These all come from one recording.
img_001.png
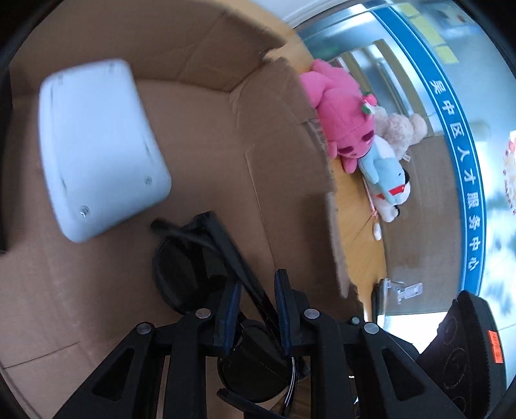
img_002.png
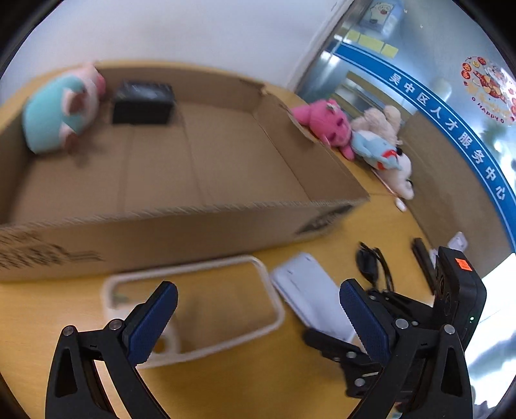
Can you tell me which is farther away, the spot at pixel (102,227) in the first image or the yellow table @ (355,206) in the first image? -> The yellow table @ (355,206) in the first image.
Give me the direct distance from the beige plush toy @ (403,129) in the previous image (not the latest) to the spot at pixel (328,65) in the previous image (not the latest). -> 270 millimetres.
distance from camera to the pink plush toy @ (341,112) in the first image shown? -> 281 millimetres.
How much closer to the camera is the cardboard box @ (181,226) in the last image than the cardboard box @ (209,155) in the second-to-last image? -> 57 millimetres.
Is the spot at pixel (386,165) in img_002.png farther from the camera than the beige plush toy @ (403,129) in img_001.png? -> Yes.
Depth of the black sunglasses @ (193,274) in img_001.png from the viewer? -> 124 millimetres.
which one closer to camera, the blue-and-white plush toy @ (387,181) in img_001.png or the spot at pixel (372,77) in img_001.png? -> The blue-and-white plush toy @ (387,181) in img_001.png.
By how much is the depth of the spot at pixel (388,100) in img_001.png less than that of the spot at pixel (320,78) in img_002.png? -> 391 millimetres.
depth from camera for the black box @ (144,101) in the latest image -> 214 millimetres.
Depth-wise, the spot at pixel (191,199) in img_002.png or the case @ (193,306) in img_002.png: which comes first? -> The case @ (193,306) in img_002.png.
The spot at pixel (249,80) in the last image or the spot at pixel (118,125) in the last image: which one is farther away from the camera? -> The spot at pixel (249,80) in the last image.
